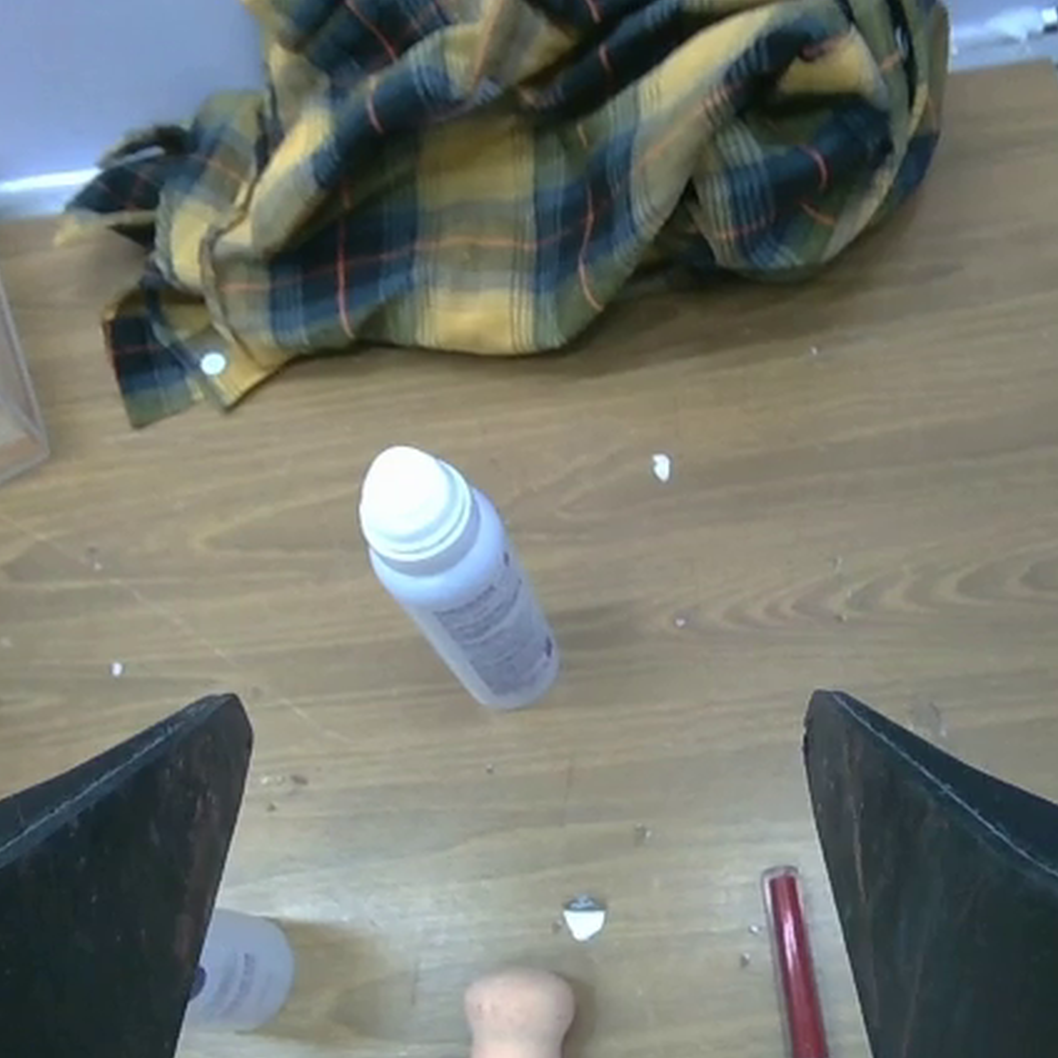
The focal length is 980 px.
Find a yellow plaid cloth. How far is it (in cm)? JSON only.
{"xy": [532, 138], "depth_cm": 45.8}
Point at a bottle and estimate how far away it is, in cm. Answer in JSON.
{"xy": [462, 582], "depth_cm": 30.2}
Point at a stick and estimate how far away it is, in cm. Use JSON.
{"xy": [799, 1009], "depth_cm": 34.2}
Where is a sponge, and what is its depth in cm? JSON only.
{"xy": [520, 1046], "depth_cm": 33.0}
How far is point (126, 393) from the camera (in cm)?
50.0
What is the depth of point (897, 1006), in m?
0.110
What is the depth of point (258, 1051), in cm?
37.3
